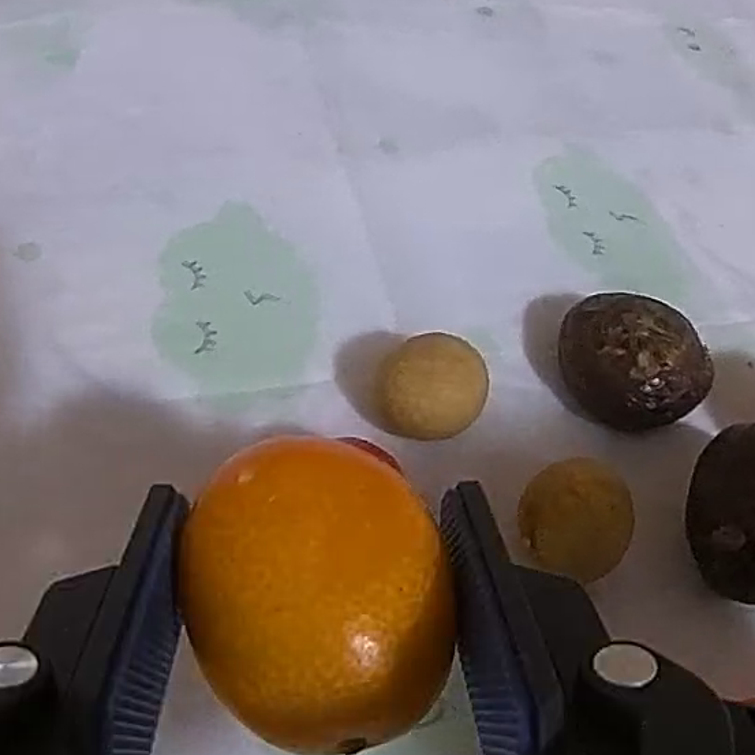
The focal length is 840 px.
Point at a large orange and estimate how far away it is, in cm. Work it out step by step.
Position in the image: (311, 559)
Endpoints: (181, 605), (451, 585)
Span in pixels = sqrt((451 - 181)**2 + (605 - 585)**2) = 271 px
Physical span ~ 3.4 cm
Depth = focal length * physical span / span in pixels = 840 * 3.4 / 271 = 10.5 cm
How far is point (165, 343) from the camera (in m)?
0.211
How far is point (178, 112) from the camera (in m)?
0.278
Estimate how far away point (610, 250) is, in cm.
25.0
